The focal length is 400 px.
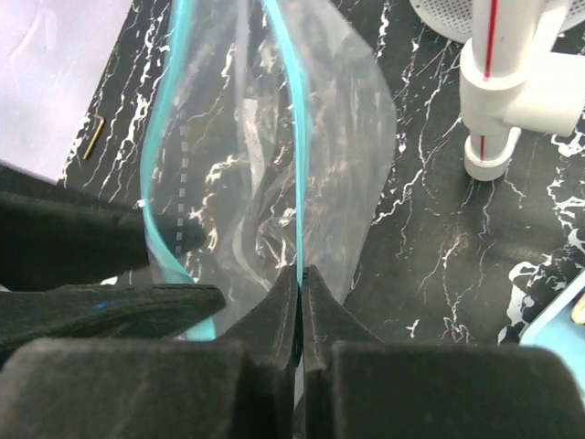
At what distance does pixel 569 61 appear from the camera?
178 millimetres

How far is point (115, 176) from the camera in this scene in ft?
1.69

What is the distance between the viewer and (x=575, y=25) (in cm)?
33.0

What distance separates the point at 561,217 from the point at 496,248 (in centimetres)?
5.4

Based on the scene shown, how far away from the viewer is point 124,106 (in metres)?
0.53

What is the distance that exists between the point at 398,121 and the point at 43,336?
0.35 metres

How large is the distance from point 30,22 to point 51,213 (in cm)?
51.1

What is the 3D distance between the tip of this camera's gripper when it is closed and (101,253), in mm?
78

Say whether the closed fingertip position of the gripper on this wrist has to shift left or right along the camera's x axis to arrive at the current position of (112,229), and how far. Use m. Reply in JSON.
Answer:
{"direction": "left", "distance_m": 0.070}

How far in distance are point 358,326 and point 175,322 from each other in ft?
0.26

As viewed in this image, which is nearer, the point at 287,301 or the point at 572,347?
the point at 287,301

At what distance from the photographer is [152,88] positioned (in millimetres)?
520

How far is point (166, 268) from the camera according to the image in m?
0.16

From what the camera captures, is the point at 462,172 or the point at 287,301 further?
the point at 462,172

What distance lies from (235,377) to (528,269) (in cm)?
33.6

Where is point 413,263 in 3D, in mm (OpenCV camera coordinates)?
(107, 39, 345)

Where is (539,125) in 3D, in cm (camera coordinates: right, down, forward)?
(12.3, -4.7, 19.3)

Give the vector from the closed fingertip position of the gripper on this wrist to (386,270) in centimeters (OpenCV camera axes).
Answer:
(8.2, 2.5, 20.5)

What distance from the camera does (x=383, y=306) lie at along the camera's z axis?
348mm

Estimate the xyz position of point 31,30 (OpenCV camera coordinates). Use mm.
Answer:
(-331, -240, 511)

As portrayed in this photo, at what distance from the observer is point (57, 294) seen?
113 millimetres

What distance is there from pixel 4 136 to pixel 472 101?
569 millimetres

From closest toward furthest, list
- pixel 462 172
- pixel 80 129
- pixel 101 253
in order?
1. pixel 101 253
2. pixel 462 172
3. pixel 80 129

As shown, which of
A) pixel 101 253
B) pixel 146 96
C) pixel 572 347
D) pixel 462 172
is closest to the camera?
pixel 101 253

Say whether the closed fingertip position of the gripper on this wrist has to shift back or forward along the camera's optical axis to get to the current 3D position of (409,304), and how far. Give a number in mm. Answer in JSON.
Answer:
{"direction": "forward", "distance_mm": 190}

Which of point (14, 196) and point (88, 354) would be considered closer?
point (88, 354)

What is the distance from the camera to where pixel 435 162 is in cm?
35.5
